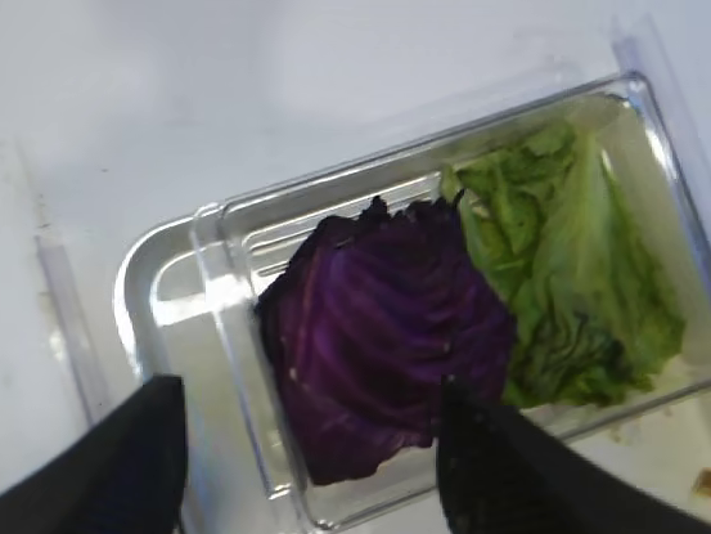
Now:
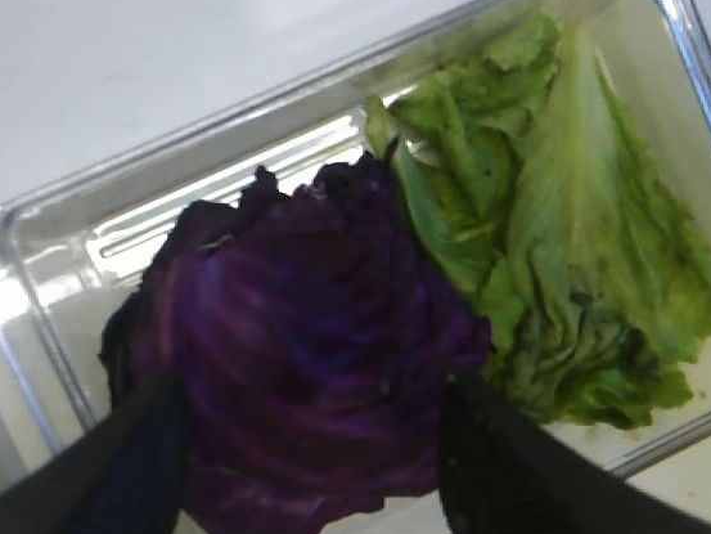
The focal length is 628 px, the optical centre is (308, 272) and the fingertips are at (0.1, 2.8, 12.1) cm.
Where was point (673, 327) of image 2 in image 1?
[645, 348]
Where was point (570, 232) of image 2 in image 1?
[575, 269]
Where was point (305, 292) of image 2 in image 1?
[398, 280]
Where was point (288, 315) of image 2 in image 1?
[386, 293]
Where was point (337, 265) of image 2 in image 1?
[420, 265]
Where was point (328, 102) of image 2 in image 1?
[416, 165]
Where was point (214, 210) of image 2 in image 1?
[342, 221]
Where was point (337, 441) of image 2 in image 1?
[410, 385]
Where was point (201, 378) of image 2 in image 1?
[322, 330]
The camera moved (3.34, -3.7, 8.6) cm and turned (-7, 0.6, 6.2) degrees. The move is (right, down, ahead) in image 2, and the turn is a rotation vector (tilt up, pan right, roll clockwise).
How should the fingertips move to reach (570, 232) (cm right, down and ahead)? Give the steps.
Same point in image 1: (575, 269)
Lens distortion: small
Without the rotation = (575, 269) rotated by (7, -0.6, -6.2) degrees = (564, 163)
Disparity in y = 163 − 232 = -69 px
Pixels from centre = 163 − 272 = -109 px
Depth = (focal length × move down − pixels from centre × move ahead) / disparity = (628 × (-3.7) − (-109) × 8.6) / (-69) = (-2323.6 − (-937.4)) / (-69) = -1386.2 / (-69) = 20.1 cm
Right of the camera = (x − centre x) × depth / focal length = (570 − 308) × 20.1 / 628 = 8.4 cm
Down from the camera = (y − centre y) × depth / focal length = (232 − 272) × 20.1 / 628 = -1.3 cm
From the fingertips = (right, down, depth) − fingertips = (8.4, -1.3, 20.1) − (0.1, 2.8, 12.1) = (8.3, -4.1, 8.0) cm
Would closing now pinch that exact spot? no
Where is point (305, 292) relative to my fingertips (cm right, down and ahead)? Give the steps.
Same point in image 1: (398, 280)
Lens distortion: small
Without the rotation = (398, 280) rotated by (7, -0.6, -6.2) degrees = (388, 194)
Disparity in y = 194 − 292 = -98 px
Pixels from centre = 194 − 272 = -78 px
Depth = (focal length × move down − pixels from centre × move ahead) / disparity = (628 × (-3.7) − (-78) × 8.6) / (-98) = (-2323.6 − (-670.8)) / (-98) = -1652.8 / (-98) = 16.9 cm
Right of the camera = (x − centre x) × depth / focal length = (305 − 308) × 16.9 / 628 = -0.1 cm
Down from the camera = (y − centre y) × depth / focal length = (292 − 272) × 16.9 / 628 = 0.5 cm
From the fingertips = (right, down, depth) − fingertips = (-0.1, 0.5, 16.9) − (0.1, 2.8, 12.1) = (-0.2, -2.3, 4.8) cm
Would closing now pinch that exact spot? no
